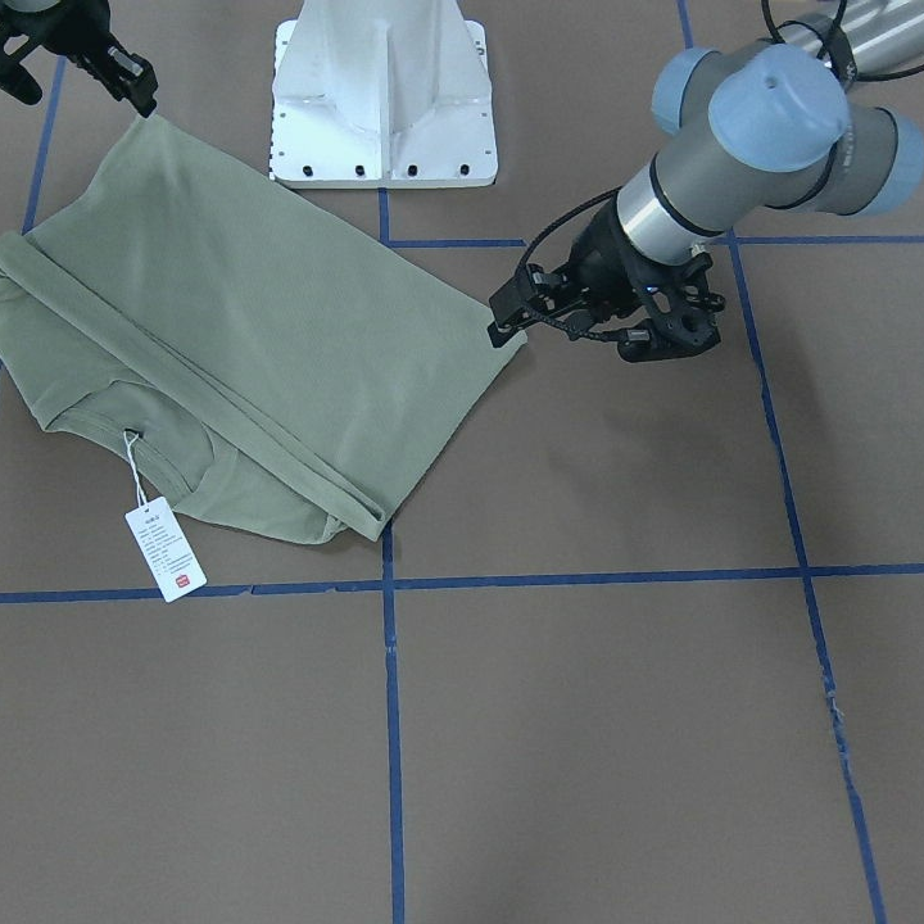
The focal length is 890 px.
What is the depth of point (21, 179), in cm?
101.5
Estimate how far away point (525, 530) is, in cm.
85.8
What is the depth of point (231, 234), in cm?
98.0
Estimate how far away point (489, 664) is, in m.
0.807
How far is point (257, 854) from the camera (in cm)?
73.0
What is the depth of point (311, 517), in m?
0.851
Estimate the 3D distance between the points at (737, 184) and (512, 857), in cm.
55.1
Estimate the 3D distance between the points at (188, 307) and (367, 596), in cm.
37.1
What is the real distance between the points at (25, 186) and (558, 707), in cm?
82.3
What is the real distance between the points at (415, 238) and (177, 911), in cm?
70.9
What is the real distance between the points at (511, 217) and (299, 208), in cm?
24.0
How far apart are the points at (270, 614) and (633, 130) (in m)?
0.727
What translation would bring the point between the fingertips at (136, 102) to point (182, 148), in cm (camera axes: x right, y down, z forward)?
3.3, 2.9, 5.7
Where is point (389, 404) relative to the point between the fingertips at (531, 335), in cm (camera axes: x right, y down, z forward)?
-13.6, 5.7, 9.0
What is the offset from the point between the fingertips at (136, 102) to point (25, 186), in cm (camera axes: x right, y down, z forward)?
-14.9, 7.1, 6.1
